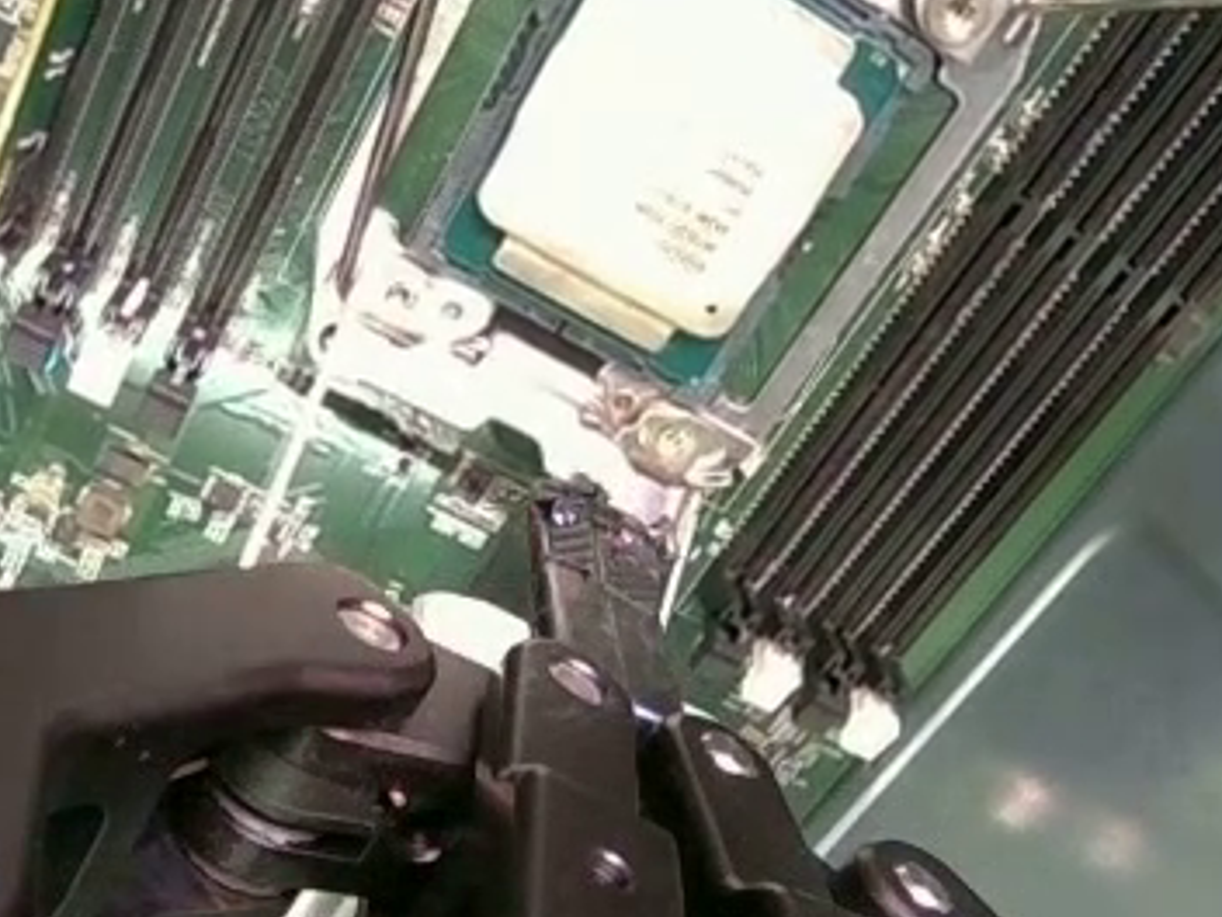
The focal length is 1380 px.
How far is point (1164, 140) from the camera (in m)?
0.192
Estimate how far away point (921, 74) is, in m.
0.184
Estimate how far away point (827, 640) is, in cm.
22.7
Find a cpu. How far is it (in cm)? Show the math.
Location: (671, 154)
Edges: (543, 67), (805, 224)
Apparent size = sqrt((805 - 543)**2 + (224 - 67)**2) = 305 px
Physical size ~ 4.2 cm
Depth = focal length * physical size / apparent size = 1380 * 4.2 / 305 = 19.0 cm
